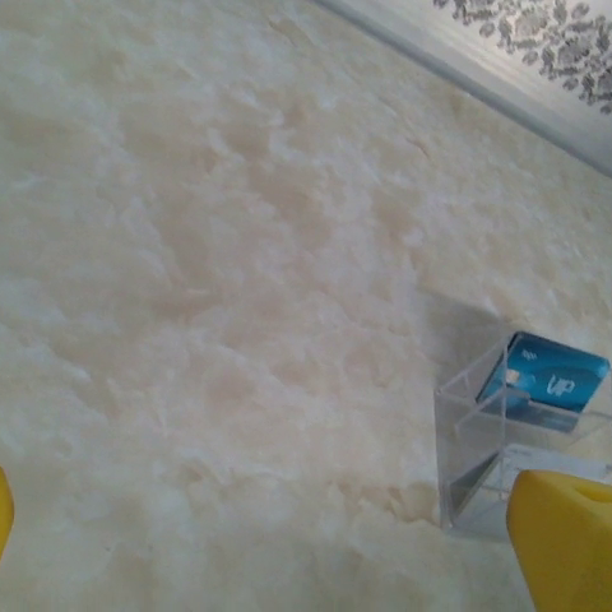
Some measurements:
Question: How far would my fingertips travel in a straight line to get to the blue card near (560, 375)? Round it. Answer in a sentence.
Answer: The separation between the fingertips and the blue card near (560, 375) measures 0.31m.

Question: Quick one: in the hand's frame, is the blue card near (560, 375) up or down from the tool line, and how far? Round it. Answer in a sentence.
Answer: The up/down offset of the blue card near (560, 375) from the tool axis, in the gripper's frame, is 0.11m down.

